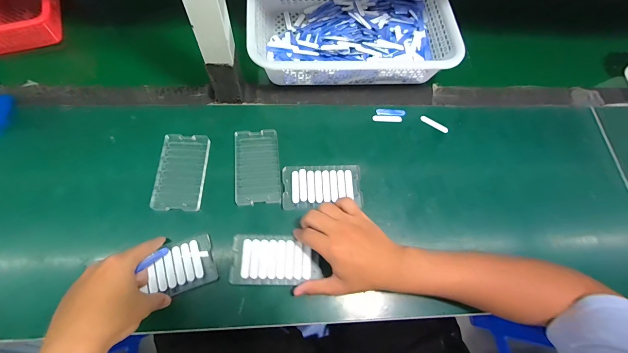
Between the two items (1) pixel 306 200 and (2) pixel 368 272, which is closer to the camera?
(2) pixel 368 272

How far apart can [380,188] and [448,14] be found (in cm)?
34.6

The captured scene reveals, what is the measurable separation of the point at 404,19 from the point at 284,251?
49.5cm

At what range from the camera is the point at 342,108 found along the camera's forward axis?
1.709 feet

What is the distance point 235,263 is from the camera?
0.401 meters

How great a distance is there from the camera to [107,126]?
477 mm

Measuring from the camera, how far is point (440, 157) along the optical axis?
50.2 centimetres

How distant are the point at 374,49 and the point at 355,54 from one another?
3.9cm

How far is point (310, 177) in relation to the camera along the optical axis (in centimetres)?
45.6

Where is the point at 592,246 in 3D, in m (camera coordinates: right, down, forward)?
(0.471, 0.119, 0.493)

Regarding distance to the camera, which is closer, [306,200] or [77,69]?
[306,200]

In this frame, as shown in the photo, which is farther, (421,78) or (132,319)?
(421,78)

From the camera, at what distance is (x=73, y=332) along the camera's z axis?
260 millimetres

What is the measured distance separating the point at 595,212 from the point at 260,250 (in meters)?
0.577

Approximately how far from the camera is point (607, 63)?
2.069ft

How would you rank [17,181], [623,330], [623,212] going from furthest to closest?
[623,212] > [17,181] > [623,330]

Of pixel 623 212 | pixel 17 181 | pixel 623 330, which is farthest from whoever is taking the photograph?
pixel 623 212

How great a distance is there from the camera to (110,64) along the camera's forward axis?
1.912 feet

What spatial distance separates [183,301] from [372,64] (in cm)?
45.9

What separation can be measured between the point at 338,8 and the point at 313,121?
26.5cm

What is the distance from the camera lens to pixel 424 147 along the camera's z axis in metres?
0.505

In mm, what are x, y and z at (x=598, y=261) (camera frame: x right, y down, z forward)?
(472, 141, 485)

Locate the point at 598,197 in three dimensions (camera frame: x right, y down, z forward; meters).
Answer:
(0.504, 0.037, 0.517)
